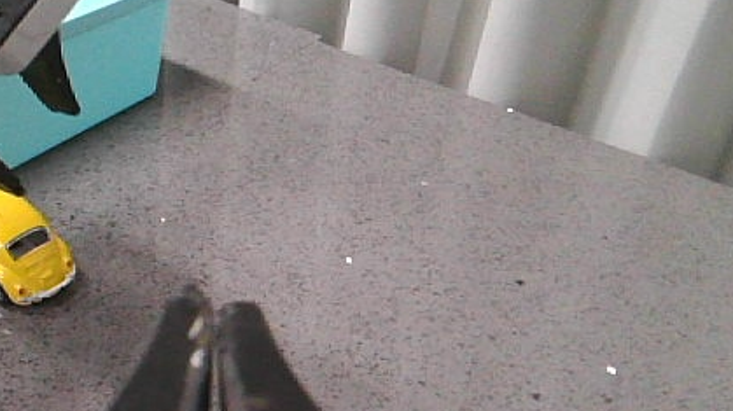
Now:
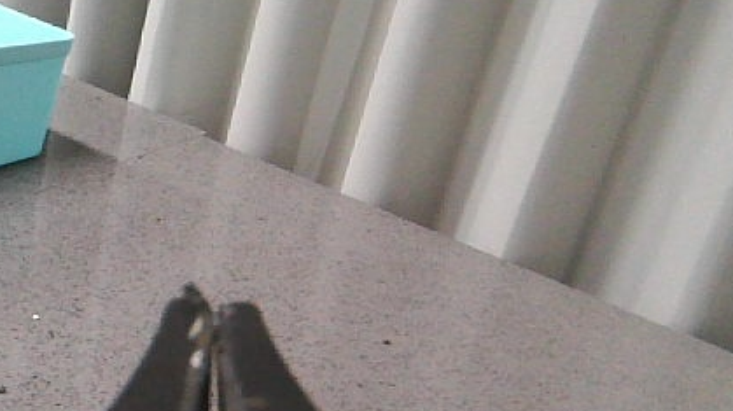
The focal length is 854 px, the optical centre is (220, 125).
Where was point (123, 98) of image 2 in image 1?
[233, 5]
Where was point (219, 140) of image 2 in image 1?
[335, 45]
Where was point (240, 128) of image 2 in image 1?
[356, 28]
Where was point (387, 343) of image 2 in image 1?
[520, 283]
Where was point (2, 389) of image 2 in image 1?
hidden
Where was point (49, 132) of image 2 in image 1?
[163, 62]
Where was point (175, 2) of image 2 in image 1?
out of view
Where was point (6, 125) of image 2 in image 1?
[118, 74]
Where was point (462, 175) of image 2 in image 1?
[602, 69]
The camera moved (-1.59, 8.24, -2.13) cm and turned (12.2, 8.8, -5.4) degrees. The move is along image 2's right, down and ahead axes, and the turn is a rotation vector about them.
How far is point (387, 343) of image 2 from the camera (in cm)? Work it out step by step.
Match in image 1: (520, 283)
Lens distortion: small
With the camera's turn undone = (520, 283) rotated by (-12.2, -8.8, 5.4) degrees = (369, 494)
Shift in y = 494 - 343 = 151 px
Pixels from centre = 494 - 125 = 369 px
Depth = (focal length * move down - pixels from centre * move ahead) / shift = (854 * 8.24 - 369 * (-2.13)) / 151 = (7036.96 - (-785.97)) / 151 = 7822.93 / 151 = 51.8 cm
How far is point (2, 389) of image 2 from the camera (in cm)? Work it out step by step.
Match in image 1: hidden, so can't triangulate
Estimated depth: about 40.7 cm
